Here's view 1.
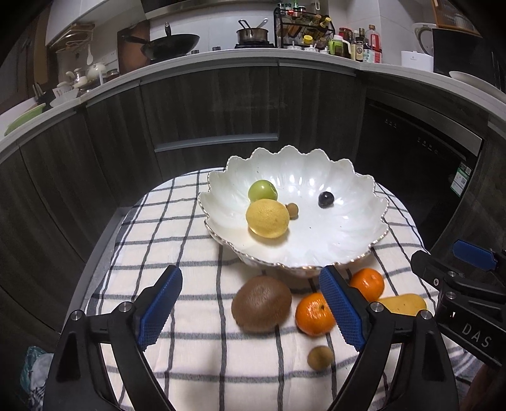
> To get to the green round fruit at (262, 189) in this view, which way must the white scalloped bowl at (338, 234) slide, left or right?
left
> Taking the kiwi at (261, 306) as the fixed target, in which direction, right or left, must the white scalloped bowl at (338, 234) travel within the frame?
left
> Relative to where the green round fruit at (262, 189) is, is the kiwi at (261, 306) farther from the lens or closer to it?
closer
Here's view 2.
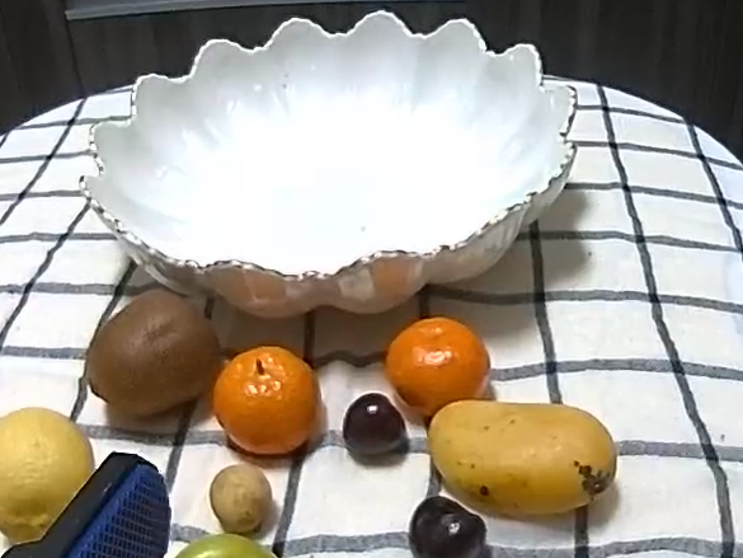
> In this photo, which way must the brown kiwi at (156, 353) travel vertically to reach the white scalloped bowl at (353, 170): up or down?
up
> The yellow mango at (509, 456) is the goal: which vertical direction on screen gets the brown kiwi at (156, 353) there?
down
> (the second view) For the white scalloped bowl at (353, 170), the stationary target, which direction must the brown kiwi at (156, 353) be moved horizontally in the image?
right
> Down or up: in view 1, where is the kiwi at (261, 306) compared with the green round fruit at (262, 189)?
down
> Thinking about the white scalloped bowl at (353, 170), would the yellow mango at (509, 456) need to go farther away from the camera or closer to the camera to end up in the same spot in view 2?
farther
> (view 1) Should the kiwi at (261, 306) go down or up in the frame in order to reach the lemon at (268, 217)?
up
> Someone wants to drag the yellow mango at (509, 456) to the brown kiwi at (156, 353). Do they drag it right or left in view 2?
left
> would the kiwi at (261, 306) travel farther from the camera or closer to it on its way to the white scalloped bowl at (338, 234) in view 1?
farther
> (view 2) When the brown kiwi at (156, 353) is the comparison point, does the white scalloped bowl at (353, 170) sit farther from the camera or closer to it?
farther
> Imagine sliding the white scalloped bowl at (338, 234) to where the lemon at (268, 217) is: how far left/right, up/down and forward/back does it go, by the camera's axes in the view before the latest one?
114 millimetres left, then 27 millimetres up, then 28 millimetres back
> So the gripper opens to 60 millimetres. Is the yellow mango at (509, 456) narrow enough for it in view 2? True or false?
true
